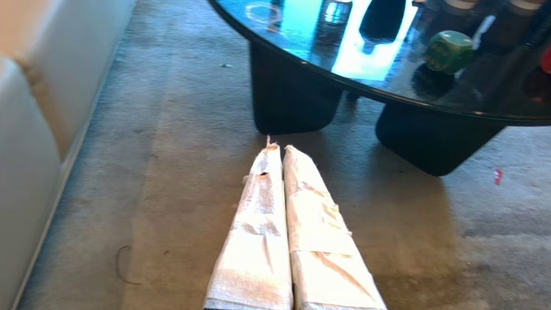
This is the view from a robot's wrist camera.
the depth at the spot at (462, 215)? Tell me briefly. Seen from the camera, the spot at (462, 215) lies at a depth of 38.2 inches.
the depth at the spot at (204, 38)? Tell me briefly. Seen from the camera, the spot at (204, 38) lies at a depth of 54.9 inches.
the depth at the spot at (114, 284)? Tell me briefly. Seen from the camera, the spot at (114, 284) lies at a depth of 27.8 inches.
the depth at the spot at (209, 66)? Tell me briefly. Seen from the camera, the spot at (209, 66) lies at a depth of 50.0 inches.
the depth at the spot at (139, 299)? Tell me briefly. Seen from the camera, the spot at (139, 299) lies at a depth of 27.3 inches.
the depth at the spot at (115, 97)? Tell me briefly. Seen from the camera, the spot at (115, 97) lies at a depth of 43.0 inches.
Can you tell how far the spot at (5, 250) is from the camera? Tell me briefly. The range from the camera to the spot at (5, 250) is 18.4 inches.
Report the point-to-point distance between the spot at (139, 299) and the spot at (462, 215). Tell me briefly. The distance from the spot at (139, 299) to the spot at (462, 215) is 32.6 inches.
